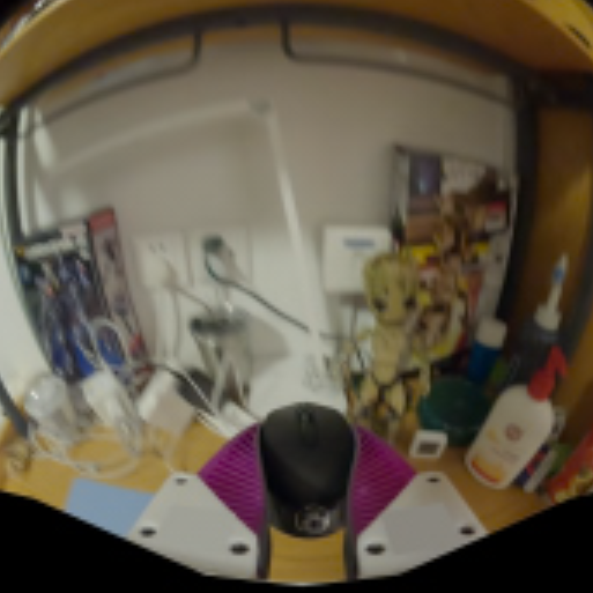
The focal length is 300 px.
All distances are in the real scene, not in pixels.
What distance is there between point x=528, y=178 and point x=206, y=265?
Roughly 21.5 in
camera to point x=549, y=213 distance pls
Roughly 13.5 in
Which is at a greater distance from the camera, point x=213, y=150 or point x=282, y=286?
Point x=282, y=286
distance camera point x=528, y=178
Roughly 14.3 in
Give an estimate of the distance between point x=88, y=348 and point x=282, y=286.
Roughly 13.4 in
